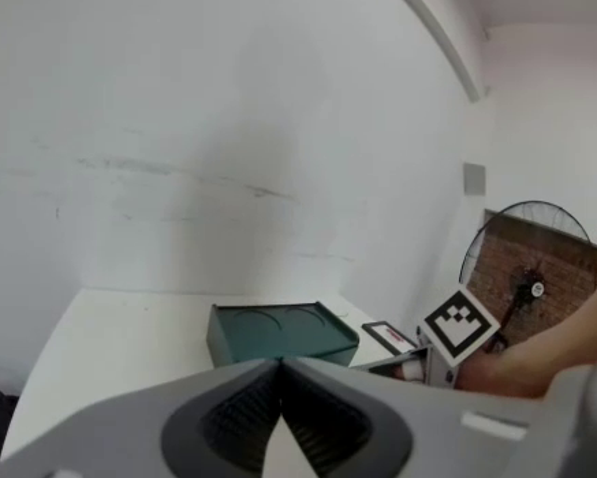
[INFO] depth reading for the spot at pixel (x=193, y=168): 40.4 centimeters.
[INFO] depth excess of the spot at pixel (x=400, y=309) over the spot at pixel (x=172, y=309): 74.2 centimeters.
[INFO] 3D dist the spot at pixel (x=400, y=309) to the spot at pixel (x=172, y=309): 117.4 centimeters.
